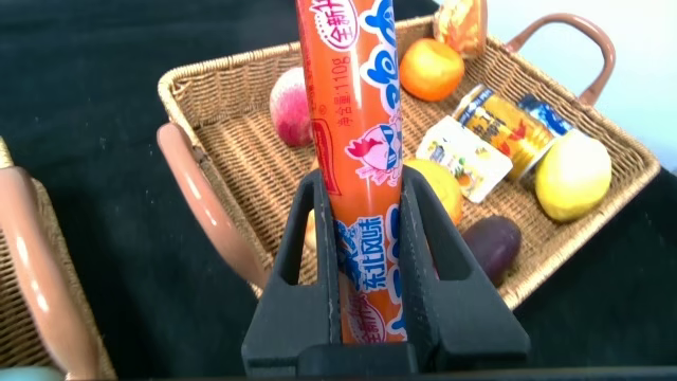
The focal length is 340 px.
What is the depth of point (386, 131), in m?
0.098
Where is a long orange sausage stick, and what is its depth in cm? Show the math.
Pixel: (354, 116)
Endpoints: (323, 173), (402, 165)
Size in pixels = sqrt((402 - 323)^2 + (173 - 165)^2) = 79 px
Physical size: about 2.4 cm
Distance from the camera = focal length * physical size / size in pixels = 340 * 2.4 / 79 = 10.3 cm
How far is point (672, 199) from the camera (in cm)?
39.9
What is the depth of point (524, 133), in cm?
32.6
